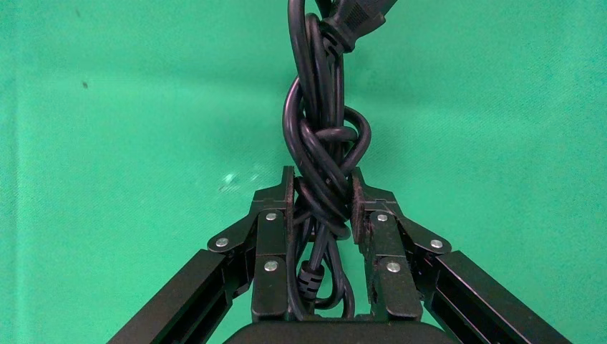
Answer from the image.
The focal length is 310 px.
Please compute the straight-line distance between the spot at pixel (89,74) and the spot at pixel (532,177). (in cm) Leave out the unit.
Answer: 29.8
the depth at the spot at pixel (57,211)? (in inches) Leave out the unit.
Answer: 8.3
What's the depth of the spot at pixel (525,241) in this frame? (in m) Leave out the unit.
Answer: 0.210
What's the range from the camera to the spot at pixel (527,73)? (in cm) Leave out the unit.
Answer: 19.7
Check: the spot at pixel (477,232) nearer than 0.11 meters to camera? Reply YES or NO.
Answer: NO
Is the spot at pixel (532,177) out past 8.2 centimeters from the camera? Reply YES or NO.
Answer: YES
